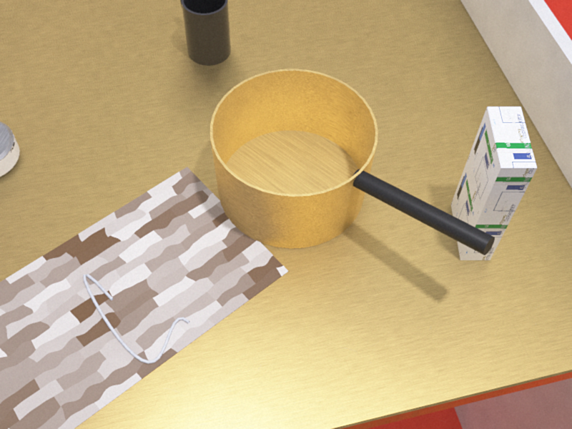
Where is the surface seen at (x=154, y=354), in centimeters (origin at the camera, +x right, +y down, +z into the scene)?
(-14.9, 15.9, 79.0)

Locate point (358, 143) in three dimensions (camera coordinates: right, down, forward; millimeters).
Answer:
(95, -93, 914)

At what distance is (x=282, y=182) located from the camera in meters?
0.925

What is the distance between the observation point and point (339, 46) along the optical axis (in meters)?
1.082

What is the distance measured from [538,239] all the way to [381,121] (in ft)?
0.885

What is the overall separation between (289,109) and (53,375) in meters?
0.447

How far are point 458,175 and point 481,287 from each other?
0.171m

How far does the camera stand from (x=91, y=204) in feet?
2.974

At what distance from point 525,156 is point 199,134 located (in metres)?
0.450

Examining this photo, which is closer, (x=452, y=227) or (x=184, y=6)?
(x=452, y=227)

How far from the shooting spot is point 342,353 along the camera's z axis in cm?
79.7

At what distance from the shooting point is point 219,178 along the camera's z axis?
84.2 cm

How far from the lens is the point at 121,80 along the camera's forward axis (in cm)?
103.2

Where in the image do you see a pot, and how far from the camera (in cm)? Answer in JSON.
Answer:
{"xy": [307, 155], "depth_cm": 95.2}

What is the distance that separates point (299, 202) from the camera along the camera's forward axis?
2.584 feet

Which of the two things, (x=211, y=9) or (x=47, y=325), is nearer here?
(x=47, y=325)

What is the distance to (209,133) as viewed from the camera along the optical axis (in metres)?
0.978
